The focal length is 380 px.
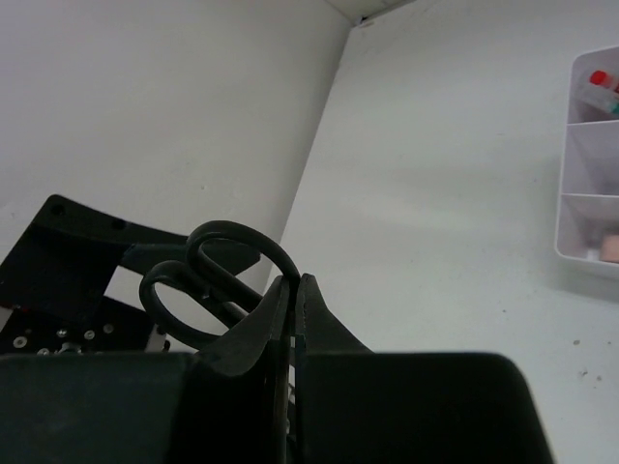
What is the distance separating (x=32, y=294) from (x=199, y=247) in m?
0.117

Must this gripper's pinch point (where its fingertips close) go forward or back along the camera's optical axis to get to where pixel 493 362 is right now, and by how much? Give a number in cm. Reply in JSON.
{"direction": "back", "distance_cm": 11.5}

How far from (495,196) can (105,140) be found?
584 millimetres

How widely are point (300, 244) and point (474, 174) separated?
13.43 inches

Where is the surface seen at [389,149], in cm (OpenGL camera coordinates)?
(12.4, 13.6, -60.9)

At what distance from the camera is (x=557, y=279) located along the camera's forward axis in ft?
1.225

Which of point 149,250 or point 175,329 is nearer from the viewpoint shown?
point 175,329

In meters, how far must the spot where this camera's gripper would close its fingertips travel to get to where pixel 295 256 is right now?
0.571

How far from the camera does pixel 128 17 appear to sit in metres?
0.608

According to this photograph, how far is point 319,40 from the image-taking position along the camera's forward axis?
2.650 ft

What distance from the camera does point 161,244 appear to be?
0.675 feet

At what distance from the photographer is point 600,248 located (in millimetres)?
339

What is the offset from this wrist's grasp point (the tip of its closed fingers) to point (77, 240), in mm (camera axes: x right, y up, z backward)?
(-120, 16, -54)

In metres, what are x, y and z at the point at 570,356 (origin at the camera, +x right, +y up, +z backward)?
(0.238, -0.112, -0.347)

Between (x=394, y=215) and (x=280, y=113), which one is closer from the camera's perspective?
(x=394, y=215)

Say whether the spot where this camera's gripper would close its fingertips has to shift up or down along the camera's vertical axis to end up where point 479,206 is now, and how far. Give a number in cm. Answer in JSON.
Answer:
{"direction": "up", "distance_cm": 5.4}

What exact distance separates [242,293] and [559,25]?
51.8cm

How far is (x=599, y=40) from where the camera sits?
40.9 centimetres

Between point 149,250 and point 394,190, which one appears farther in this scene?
point 394,190

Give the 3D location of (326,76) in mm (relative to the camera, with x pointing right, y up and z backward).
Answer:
(33, 344, -828)

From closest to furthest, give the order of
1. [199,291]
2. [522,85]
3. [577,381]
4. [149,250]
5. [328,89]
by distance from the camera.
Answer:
[199,291] < [149,250] < [577,381] < [522,85] < [328,89]

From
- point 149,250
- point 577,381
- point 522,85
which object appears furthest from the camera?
point 522,85

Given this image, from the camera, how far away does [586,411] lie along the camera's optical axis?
0.327 metres

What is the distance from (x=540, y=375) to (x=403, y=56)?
528mm

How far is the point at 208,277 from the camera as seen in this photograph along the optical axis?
0.472ft

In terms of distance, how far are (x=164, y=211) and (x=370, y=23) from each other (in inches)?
21.25

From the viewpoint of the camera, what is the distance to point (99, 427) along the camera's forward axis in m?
0.030
